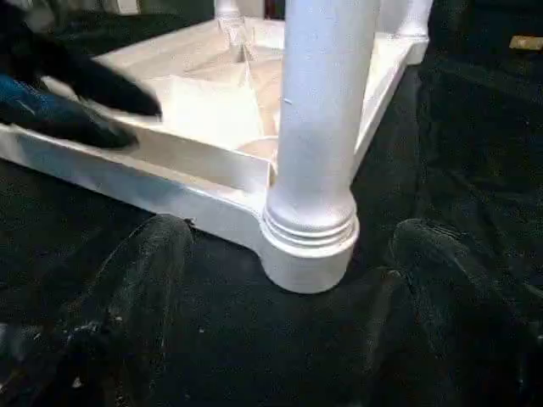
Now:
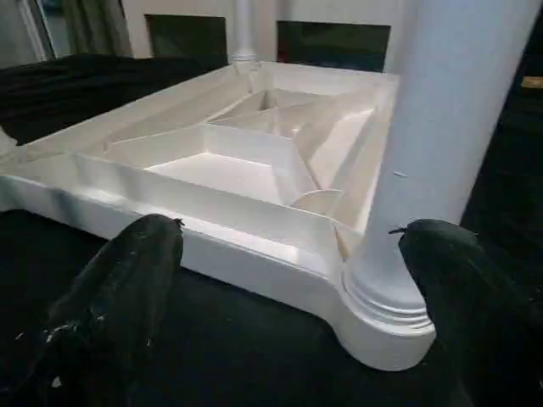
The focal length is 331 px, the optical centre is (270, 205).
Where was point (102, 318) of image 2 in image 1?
on the gripper
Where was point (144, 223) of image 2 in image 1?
on the gripper
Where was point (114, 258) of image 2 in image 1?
on the gripper
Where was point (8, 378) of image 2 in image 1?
on the gripper
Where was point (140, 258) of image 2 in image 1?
on the gripper
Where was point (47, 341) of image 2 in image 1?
on the gripper
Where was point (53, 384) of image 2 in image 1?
on the gripper
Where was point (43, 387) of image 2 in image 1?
on the gripper
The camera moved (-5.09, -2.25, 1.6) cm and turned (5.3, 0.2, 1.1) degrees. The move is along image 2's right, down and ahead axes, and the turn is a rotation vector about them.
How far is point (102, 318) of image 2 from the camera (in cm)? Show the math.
Match in image 1: it moves with the camera, so can't triangulate
Depth ~ 5.8 cm
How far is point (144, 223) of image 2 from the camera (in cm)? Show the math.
Match in image 1: it moves with the camera, so can't triangulate
Depth ~ 8.5 cm
